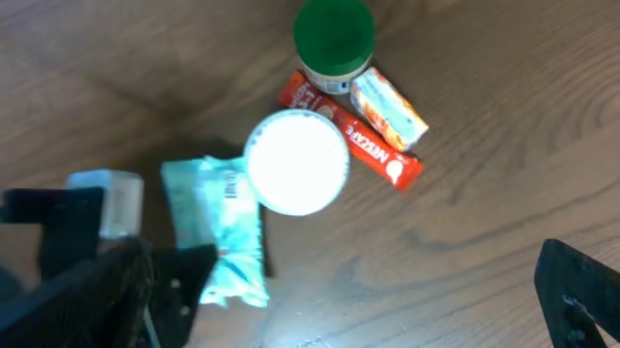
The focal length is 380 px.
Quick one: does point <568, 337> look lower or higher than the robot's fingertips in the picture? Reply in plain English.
Point <568, 337> is lower in the picture.
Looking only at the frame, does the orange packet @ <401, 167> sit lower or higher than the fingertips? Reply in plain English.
In the frame, the orange packet @ <401, 167> appears higher than the fingertips.
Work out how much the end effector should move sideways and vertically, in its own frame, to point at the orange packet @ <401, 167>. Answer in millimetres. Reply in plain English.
Aligning the claw with the orange packet @ <401, 167> in the tool frame takes 56 millimeters to the right and 103 millimeters down.
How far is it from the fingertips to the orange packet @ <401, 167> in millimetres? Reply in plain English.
Straight-line range from the fingertips to the orange packet @ <401, 167>: 264 millimeters.
